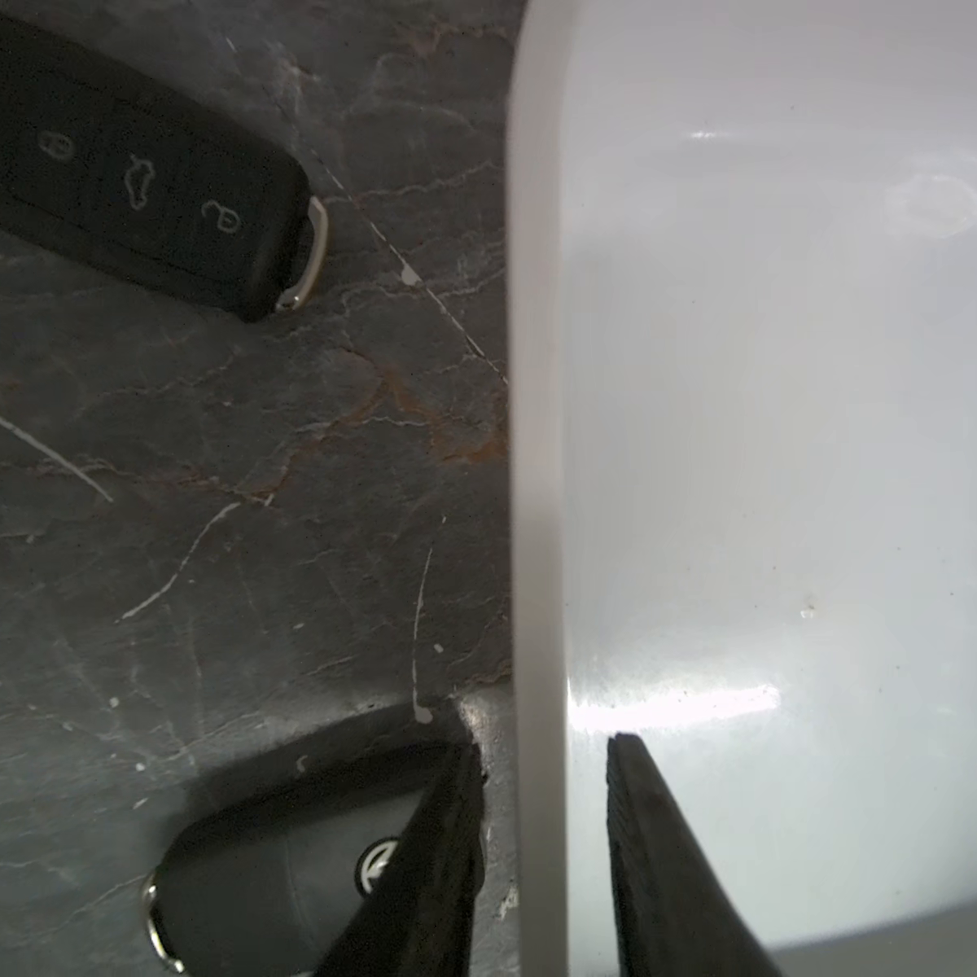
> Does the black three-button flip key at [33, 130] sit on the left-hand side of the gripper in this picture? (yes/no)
yes
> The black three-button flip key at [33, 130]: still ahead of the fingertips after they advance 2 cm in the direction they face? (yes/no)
yes
